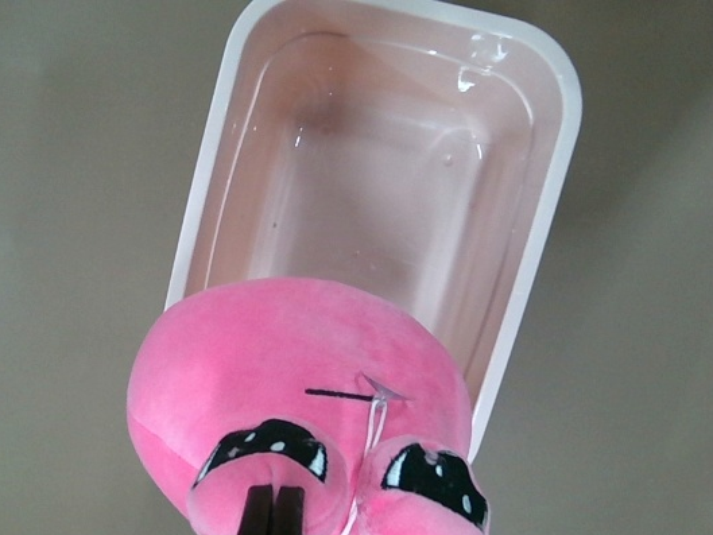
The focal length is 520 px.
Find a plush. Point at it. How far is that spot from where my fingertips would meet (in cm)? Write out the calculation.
Where the fingertips would meet: at (276, 515), depth ≈ 16.4 cm
Plush: at (305, 383), depth ≈ 19.9 cm
Ahead = object depth - fingertip depth = 19.9 - 16.4 = 3.5 cm
Right of the fingertips ≈ 0.9 cm
Down from the fingertips ≈ -3.8 cm
Straight-line distance = sqrt(ahead^2 + right^2 + down^2) = sqrt(3.5^2 + 0.9^2 + (-3.8)^2) = 5.2 cm
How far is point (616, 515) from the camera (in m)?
0.492
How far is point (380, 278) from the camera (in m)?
0.484
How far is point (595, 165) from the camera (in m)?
0.456
